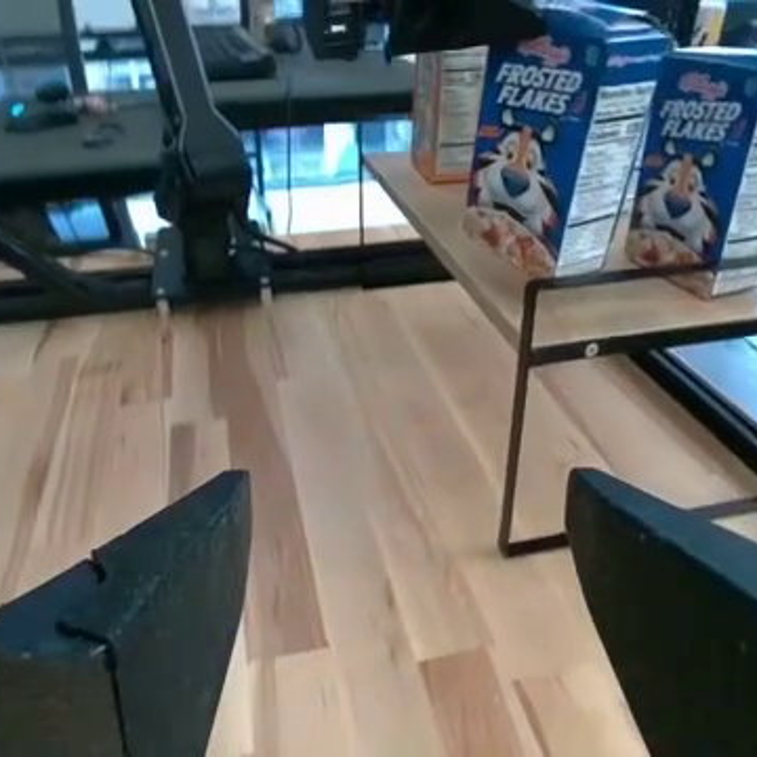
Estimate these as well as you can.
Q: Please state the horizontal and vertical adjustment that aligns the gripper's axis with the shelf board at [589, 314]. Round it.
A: right by 12 centimetres, then down by 4 centimetres
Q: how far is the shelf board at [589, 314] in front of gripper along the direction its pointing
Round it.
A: 27 centimetres
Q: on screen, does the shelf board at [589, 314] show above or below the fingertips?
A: above
